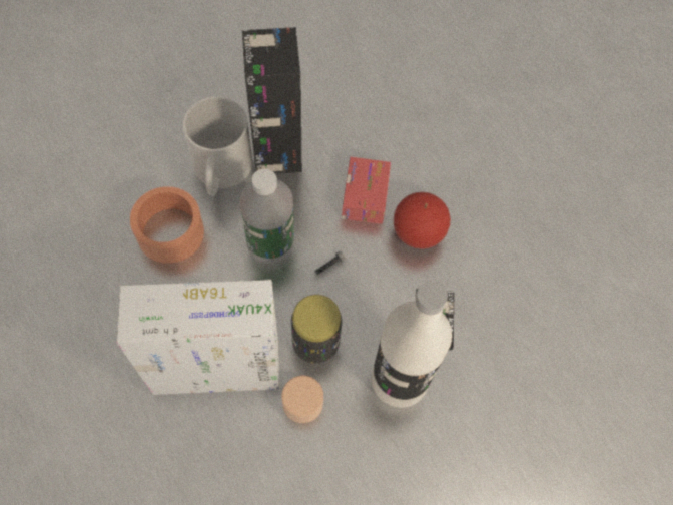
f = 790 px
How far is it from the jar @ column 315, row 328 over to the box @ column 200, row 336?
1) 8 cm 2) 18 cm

2)

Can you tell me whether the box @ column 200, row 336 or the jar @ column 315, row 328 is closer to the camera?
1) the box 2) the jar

1)

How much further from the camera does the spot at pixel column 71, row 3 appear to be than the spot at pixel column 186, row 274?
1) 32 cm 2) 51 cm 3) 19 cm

3)

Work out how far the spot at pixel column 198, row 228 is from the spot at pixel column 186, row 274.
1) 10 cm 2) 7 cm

2)

